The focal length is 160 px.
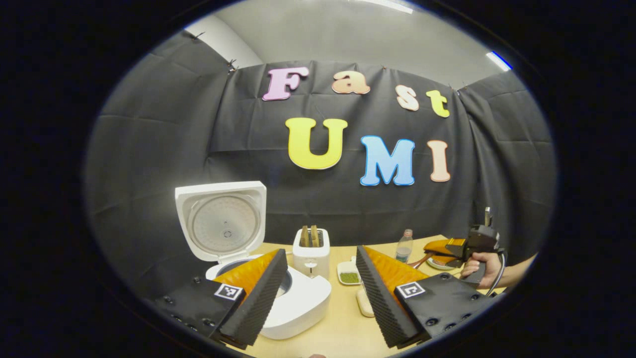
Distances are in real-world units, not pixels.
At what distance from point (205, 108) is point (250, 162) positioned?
21.81 inches

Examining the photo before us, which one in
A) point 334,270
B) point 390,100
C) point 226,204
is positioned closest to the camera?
point 226,204

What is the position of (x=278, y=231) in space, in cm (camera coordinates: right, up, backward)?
(-24.7, -35.3, -91.3)

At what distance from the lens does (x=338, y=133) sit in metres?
0.869

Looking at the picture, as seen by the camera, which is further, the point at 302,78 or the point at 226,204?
the point at 302,78

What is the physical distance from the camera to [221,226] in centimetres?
36.5

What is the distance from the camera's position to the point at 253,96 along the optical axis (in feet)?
2.833

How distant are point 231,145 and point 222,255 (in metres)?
0.775

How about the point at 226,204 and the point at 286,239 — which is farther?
the point at 286,239

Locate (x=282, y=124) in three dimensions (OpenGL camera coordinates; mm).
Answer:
(-216, 391, -879)

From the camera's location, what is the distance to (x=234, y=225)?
400 millimetres

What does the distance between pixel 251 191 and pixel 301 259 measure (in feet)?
1.076

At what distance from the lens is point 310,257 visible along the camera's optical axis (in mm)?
504

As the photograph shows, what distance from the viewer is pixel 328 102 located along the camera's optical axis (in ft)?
2.852

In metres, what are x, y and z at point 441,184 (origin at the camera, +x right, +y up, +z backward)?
(0.865, -0.022, -0.878)

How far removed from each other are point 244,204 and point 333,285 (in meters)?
0.498

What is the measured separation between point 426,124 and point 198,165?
1.514 m

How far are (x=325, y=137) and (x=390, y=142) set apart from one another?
39.7cm

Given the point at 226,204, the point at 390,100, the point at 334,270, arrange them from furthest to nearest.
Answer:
the point at 390,100 → the point at 334,270 → the point at 226,204

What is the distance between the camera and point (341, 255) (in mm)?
761

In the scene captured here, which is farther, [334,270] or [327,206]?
[327,206]

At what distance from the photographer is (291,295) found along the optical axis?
0.275 metres

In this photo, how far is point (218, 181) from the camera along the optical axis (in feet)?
2.907
